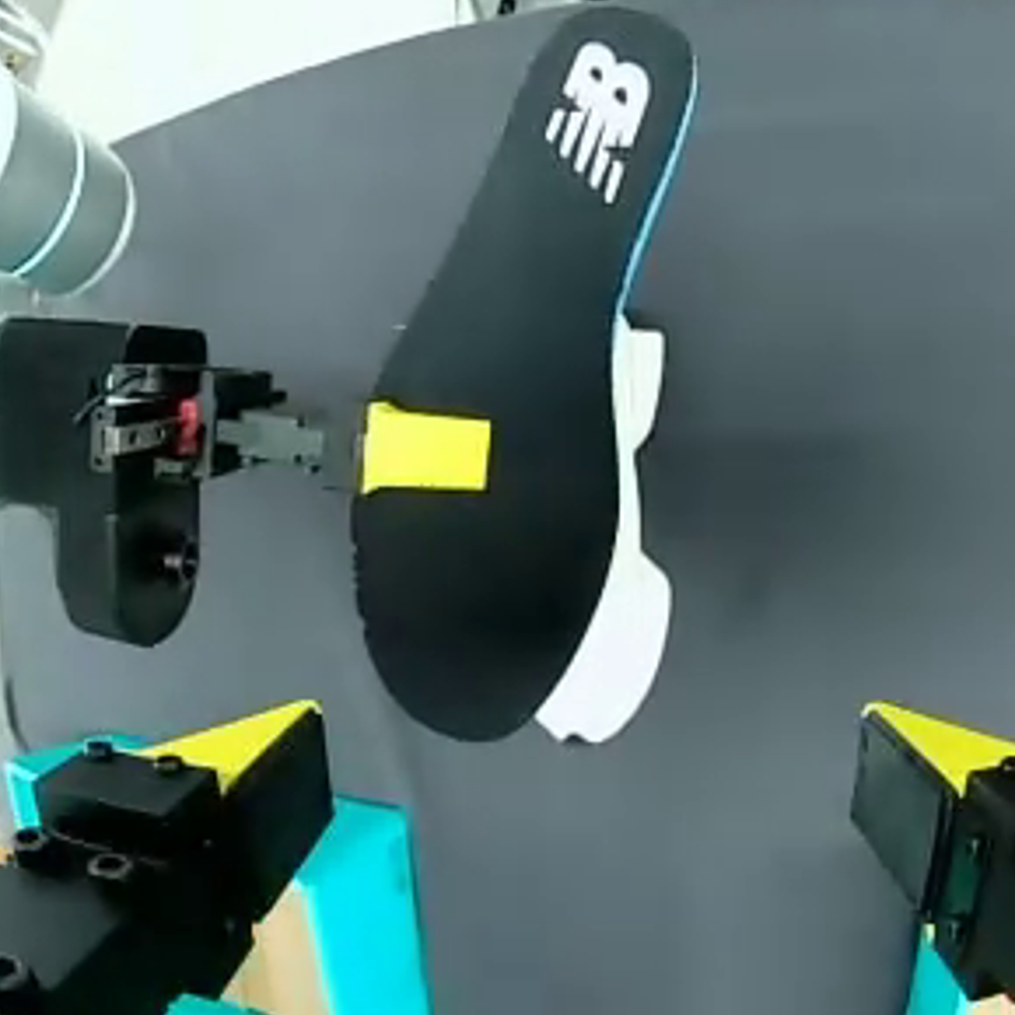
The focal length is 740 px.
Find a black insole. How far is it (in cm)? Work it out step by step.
Pixel: (481, 586)
Opposite edges: (396, 348), (610, 386)
Apparent size = sqrt((610 - 396)**2 + (386 - 348)**2) = 217 px
Real size ~ 6.9 cm
Depth = focal length * real size / apparent size = 740 * 6.9 / 217 = 23.5 cm
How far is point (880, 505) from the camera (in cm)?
46.3
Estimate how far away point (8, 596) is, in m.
0.65
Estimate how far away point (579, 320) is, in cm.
23.1
